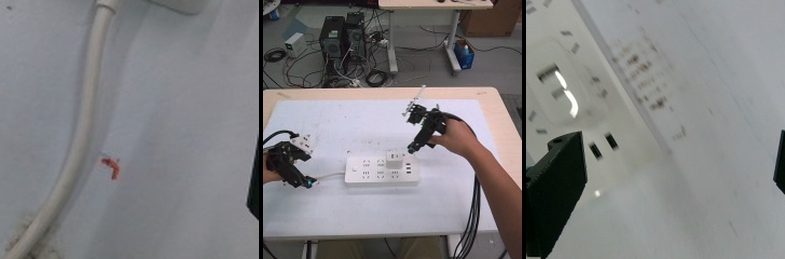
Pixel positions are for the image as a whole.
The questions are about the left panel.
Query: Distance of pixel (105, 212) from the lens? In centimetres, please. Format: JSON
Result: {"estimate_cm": 17.2}
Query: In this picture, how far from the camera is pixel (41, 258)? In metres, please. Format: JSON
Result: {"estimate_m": 0.167}
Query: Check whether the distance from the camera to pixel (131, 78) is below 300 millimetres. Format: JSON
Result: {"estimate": true}
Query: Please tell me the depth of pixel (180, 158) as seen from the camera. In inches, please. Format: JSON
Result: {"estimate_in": 7.0}
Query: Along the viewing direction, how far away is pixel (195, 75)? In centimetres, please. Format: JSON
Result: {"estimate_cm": 18.4}
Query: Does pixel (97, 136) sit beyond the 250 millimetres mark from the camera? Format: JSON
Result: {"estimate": false}
